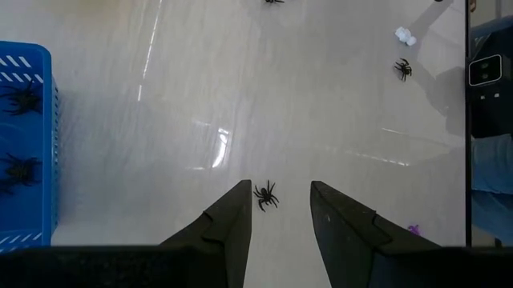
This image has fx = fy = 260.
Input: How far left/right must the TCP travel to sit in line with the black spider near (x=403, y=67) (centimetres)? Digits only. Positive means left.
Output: -20.8
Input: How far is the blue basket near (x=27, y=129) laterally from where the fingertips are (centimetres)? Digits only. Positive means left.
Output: 20.8
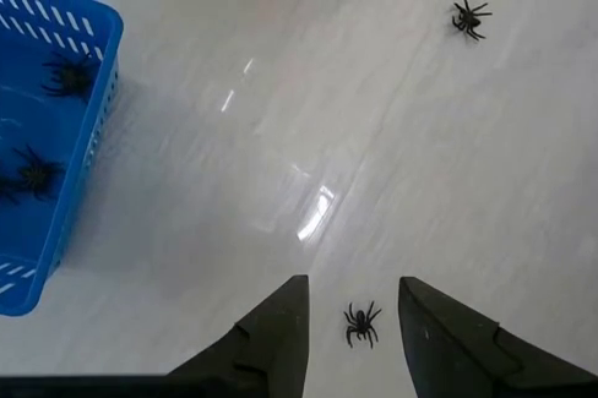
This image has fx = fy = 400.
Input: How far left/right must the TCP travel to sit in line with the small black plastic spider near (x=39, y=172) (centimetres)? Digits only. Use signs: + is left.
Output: 17.3
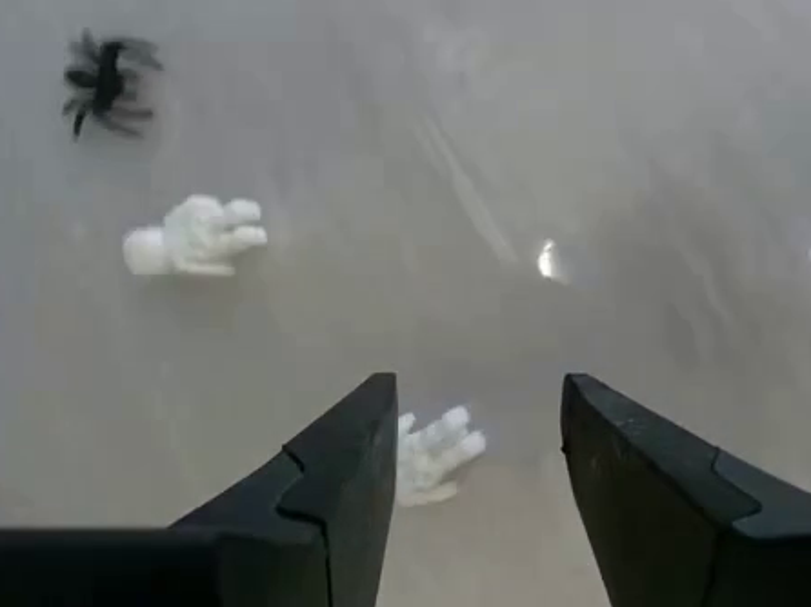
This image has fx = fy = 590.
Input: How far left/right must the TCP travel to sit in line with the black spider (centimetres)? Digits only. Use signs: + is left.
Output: 9.8
